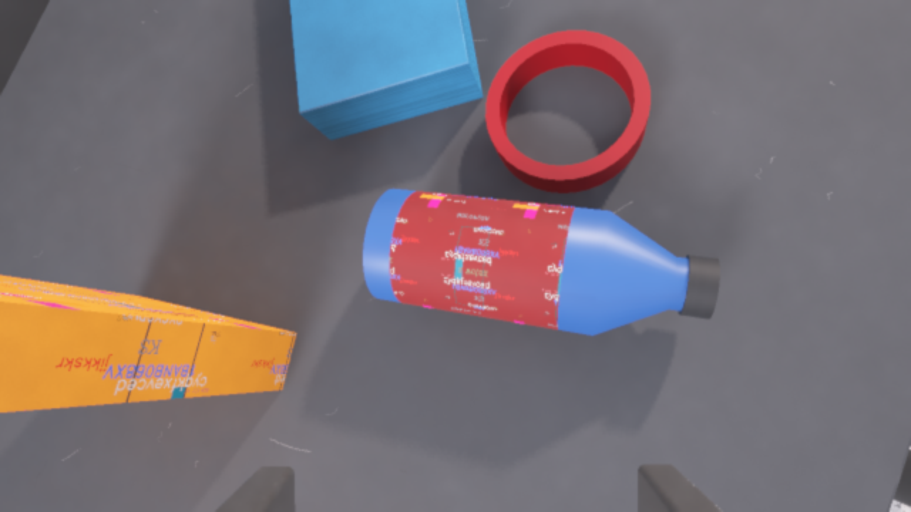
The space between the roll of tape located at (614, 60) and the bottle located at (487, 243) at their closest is 2 centimetres.
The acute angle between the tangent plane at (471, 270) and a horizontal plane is 23 deg.
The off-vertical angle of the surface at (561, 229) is 65 deg.
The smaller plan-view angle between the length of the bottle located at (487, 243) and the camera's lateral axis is 11 deg.
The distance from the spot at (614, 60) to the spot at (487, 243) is 14 centimetres.
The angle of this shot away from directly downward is 19 deg.
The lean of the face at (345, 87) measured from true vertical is 90 deg.
